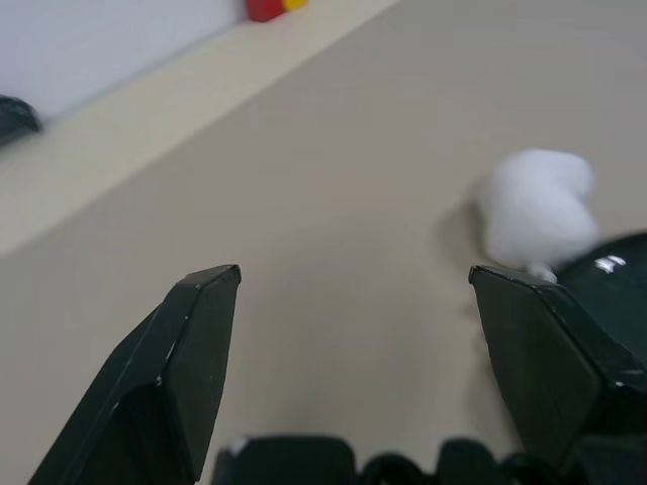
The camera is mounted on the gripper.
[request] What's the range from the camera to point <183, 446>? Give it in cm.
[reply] Depth: 6.5 cm.
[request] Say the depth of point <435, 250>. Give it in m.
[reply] It's 0.212 m away.
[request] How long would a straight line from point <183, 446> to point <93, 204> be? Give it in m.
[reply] Around 0.309 m.
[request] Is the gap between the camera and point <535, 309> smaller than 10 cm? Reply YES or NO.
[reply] YES.
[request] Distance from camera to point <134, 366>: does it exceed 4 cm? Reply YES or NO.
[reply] YES.
